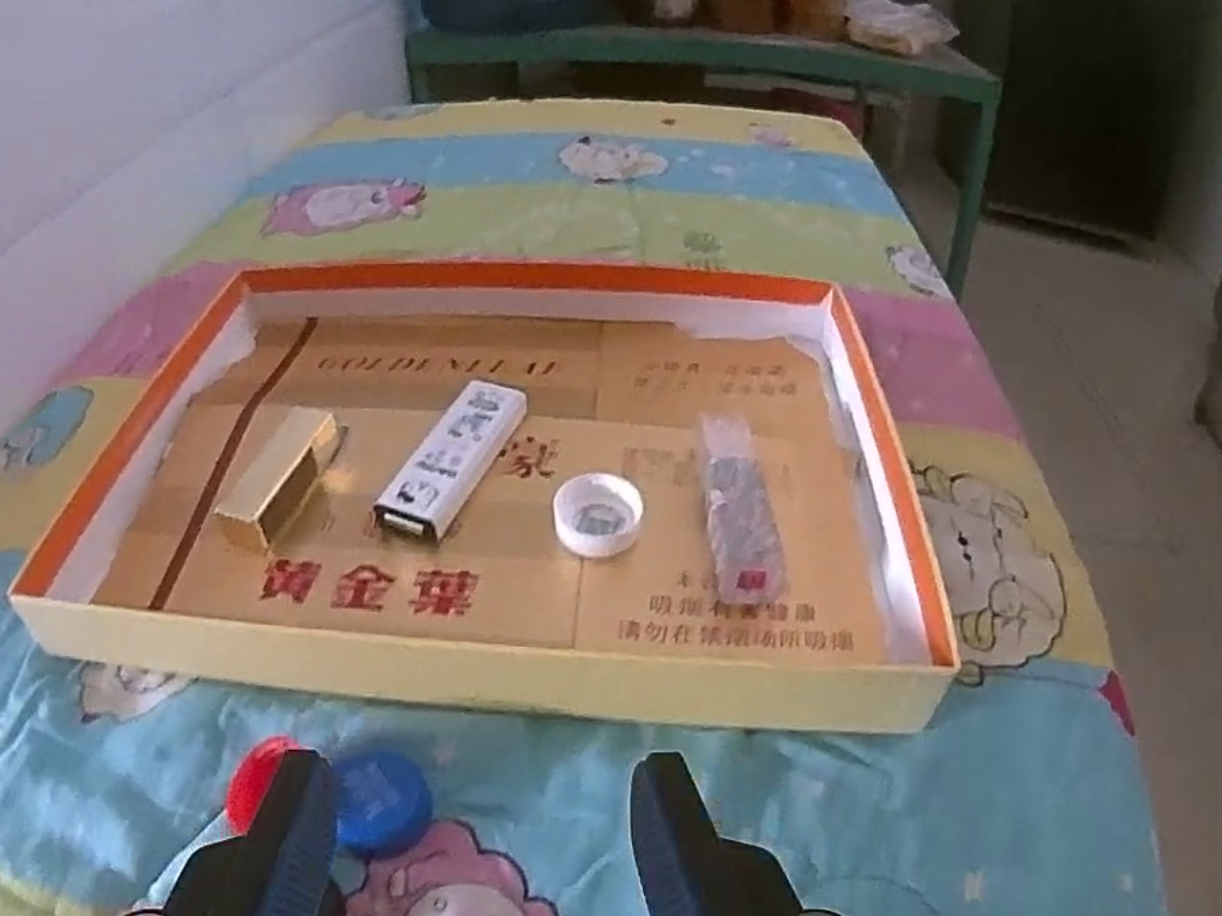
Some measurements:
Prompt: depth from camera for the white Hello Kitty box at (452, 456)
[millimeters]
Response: Roughly 306 millimeters

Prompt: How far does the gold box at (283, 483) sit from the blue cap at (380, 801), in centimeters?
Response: Roughly 13.2 centimeters

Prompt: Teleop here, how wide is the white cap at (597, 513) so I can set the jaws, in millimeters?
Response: Roughly 31 millimeters

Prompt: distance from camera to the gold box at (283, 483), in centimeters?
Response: Roughly 29.7 centimeters

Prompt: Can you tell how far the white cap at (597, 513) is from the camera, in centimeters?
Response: Roughly 29.5 centimeters

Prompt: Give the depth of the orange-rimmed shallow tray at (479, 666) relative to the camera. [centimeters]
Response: Roughly 22.9 centimeters

